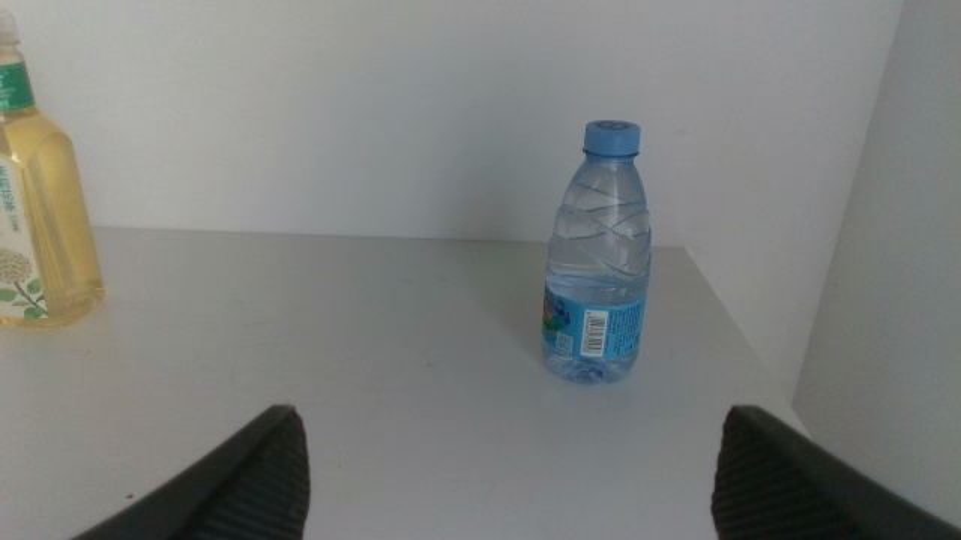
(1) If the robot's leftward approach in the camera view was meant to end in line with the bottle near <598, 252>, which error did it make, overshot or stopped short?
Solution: overshot
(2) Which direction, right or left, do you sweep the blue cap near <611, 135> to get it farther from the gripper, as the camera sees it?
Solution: right
